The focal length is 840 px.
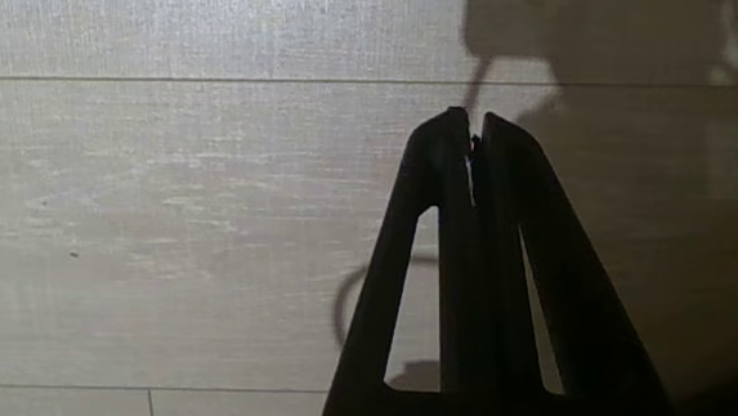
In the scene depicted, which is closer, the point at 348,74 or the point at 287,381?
the point at 348,74

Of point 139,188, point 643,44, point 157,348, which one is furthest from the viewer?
point 157,348

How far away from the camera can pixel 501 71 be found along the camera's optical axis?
0.438m

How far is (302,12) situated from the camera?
0.431 metres

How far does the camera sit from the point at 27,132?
464 mm

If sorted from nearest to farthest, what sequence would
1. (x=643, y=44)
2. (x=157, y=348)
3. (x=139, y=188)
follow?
(x=643, y=44) → (x=139, y=188) → (x=157, y=348)

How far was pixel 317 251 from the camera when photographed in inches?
19.05

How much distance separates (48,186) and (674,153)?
1.144ft

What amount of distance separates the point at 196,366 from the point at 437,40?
24.7 cm

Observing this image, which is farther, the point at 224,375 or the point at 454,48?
the point at 224,375

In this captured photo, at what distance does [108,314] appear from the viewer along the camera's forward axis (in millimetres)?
508

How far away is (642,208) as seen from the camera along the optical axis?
0.465 m

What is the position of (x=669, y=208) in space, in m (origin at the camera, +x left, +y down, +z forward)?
(-0.169, -0.001, 0.464)

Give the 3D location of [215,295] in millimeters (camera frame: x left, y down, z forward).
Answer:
(89, 50, 499)

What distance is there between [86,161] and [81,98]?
0.036 meters

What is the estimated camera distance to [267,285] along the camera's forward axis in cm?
49.4

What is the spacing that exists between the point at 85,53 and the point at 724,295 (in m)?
0.384

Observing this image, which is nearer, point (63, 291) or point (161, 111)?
point (161, 111)

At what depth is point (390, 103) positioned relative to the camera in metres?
0.448

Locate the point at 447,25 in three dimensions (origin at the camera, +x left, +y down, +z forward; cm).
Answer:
(-4.1, -9.6, 43.0)

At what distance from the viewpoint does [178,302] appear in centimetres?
50.1

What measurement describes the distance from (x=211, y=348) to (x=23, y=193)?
14.1 centimetres

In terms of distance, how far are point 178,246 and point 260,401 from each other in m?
0.114
